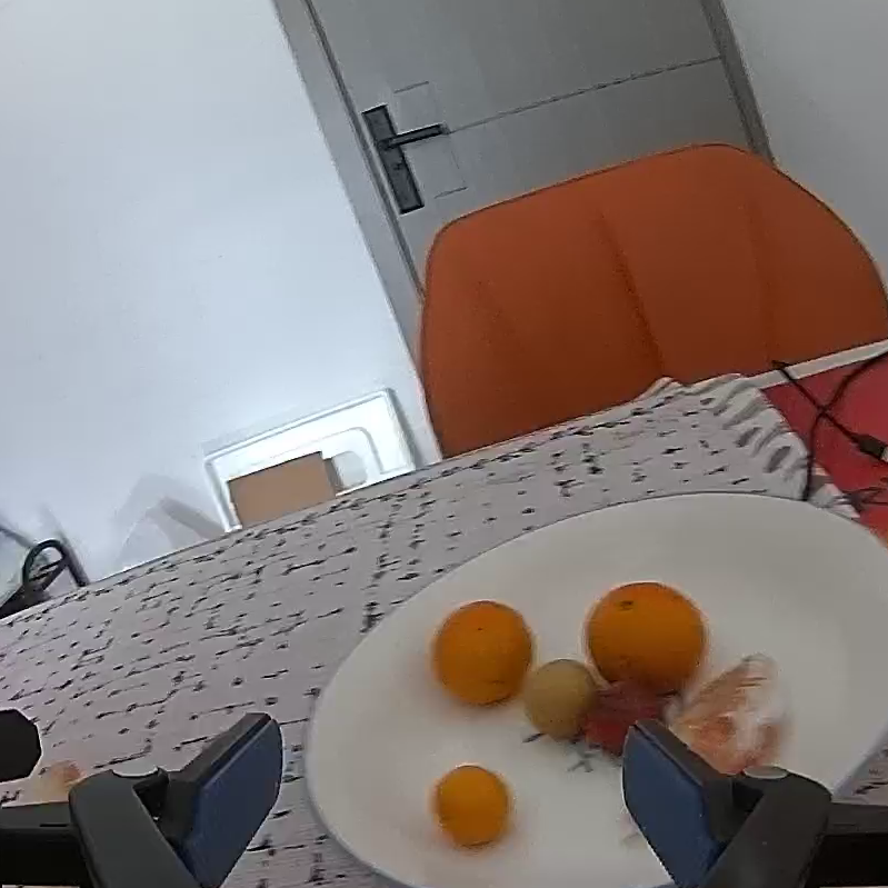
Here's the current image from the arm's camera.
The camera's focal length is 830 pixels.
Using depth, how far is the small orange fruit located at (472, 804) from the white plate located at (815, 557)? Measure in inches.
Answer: Around 5.8 inches.
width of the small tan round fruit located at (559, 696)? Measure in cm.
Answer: roughly 2.4 centimetres
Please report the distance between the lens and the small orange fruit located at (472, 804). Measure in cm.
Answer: It's about 24.2 centimetres away.
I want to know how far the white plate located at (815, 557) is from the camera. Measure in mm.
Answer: 277 millimetres or so.
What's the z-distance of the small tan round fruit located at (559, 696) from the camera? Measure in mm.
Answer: That's 275 millimetres.
